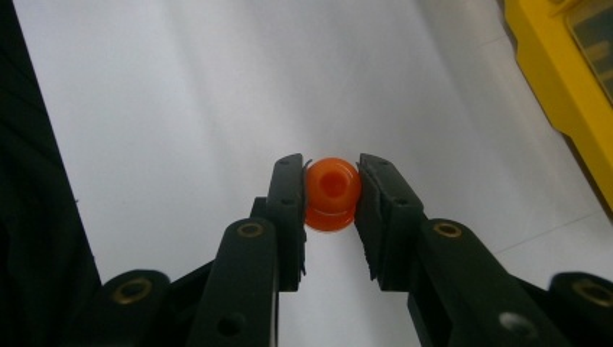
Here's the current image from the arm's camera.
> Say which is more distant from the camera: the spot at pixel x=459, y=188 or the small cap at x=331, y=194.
spot at pixel x=459, y=188
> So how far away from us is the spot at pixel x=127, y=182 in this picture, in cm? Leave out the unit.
19.5
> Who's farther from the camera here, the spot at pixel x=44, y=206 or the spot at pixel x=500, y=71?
spot at pixel x=44, y=206
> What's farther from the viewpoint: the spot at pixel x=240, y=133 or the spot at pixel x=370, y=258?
spot at pixel x=240, y=133
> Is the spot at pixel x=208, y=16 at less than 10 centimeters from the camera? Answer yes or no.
no
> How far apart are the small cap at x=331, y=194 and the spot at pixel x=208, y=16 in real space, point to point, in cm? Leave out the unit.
16.8
